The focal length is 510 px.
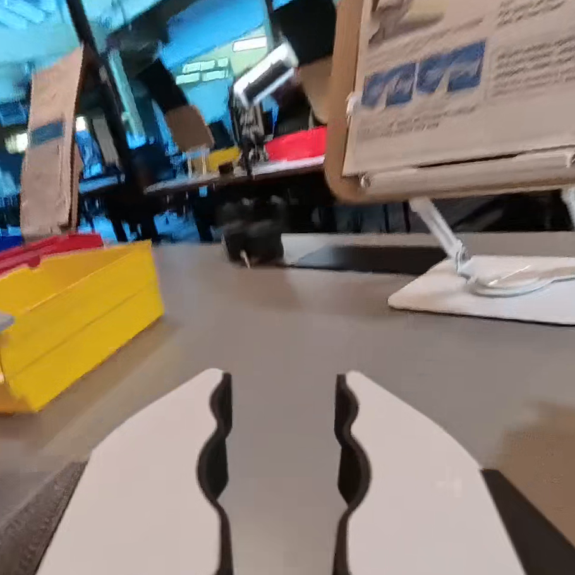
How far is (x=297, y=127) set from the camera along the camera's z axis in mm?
3613

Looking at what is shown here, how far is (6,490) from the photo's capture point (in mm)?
393

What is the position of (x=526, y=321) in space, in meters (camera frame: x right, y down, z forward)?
(0.223, 0.038, 0.483)

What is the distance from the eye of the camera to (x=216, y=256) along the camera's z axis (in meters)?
1.069

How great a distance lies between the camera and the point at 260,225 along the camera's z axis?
3.095 feet

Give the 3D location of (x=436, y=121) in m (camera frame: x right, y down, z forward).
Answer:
(0.131, -0.135, 0.496)

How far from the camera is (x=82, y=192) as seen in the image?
4438 millimetres

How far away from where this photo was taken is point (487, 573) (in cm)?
6.7

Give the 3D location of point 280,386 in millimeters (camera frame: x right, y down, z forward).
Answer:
(-7, 97, 464)

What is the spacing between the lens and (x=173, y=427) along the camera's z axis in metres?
0.100

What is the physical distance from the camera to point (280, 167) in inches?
97.28

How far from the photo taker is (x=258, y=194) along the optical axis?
9.264 ft
